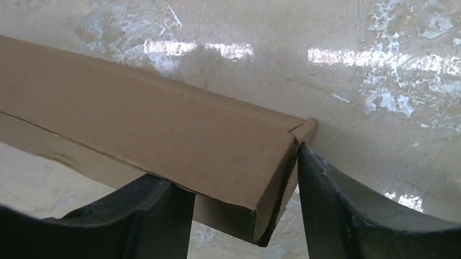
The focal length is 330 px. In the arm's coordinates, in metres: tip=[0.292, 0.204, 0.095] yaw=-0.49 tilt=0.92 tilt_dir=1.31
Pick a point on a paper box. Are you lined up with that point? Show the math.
Paper box: pixel (144, 116)
Spot straight below the gripper: (247, 152)
Error right in the picture ≈ -0.036 m
Error up in the picture ≈ 0.016 m
Picture right, in the arm's axes = (cos(yaw), sin(yaw)) = (cos(-0.49), sin(-0.49)) = (0.882, -0.471)
Picture up, in the arm's axes = (-sin(yaw), cos(yaw)) = (0.471, 0.882)
Move = error right × picture right + error up × picture up = -0.036 × (0.882, -0.471) + 0.016 × (0.471, 0.882) = (-0.024, 0.031) m
New position = tip + move = (0.292, 0.204) + (-0.024, 0.031) = (0.268, 0.235) m
Length of the move = √((-0.024)² + 0.031²) = 0.039 m
Lined up (within 0.02 m)? 0.039 ≥ 0.02, so no
